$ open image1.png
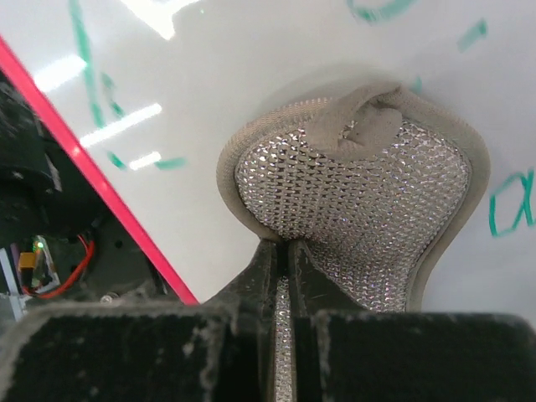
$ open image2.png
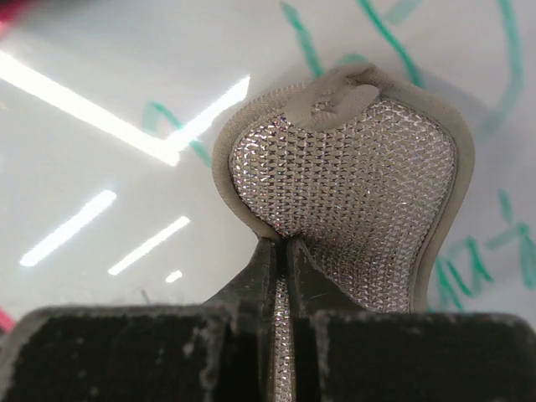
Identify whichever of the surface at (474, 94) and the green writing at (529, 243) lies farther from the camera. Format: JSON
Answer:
{"estimate": "green writing at (529, 243)"}
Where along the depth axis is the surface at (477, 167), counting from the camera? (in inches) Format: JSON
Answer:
{"estimate_in": 5.6}
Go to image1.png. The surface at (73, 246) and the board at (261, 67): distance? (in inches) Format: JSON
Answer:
{"estimate_in": 9.4}
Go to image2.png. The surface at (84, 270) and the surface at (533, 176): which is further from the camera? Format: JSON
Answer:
{"estimate": "surface at (84, 270)"}
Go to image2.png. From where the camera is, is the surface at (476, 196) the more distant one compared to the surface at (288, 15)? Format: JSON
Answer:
{"estimate": true}
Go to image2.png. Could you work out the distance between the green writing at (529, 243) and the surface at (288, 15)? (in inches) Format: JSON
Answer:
{"estimate_in": 5.6}
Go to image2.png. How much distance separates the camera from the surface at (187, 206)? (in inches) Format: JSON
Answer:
{"estimate_in": 6.1}
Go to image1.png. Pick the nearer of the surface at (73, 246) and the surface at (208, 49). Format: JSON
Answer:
{"estimate": "surface at (208, 49)"}
